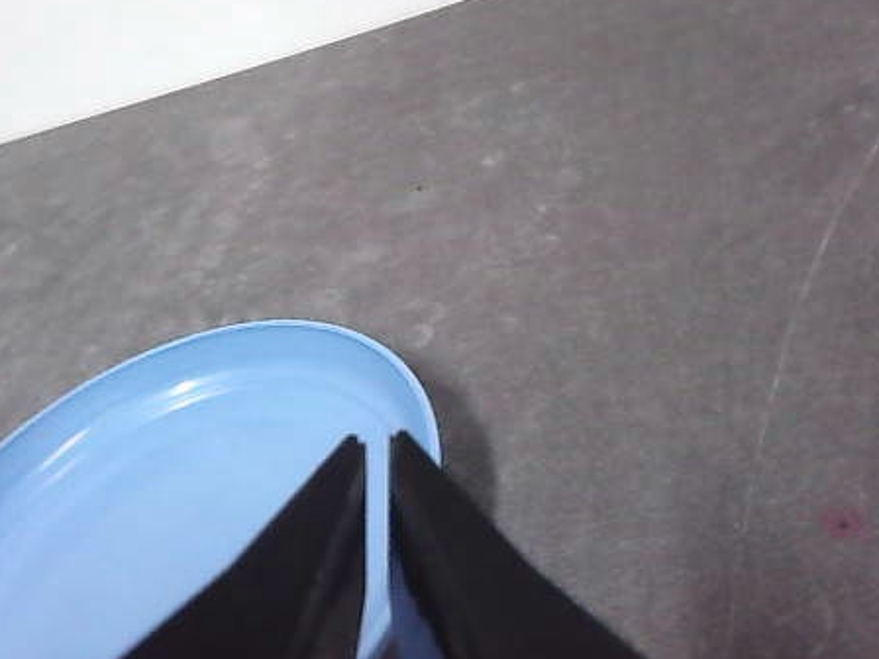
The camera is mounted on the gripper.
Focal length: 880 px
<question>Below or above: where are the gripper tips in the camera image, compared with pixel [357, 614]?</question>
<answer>Above.</answer>
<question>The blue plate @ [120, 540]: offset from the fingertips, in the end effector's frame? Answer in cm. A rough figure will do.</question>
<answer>Left 9 centimetres, down 14 centimetres, forward 15 centimetres.</answer>
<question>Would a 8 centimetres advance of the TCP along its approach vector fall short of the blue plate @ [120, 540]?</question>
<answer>Yes.</answer>
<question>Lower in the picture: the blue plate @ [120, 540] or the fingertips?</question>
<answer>The blue plate @ [120, 540].</answer>
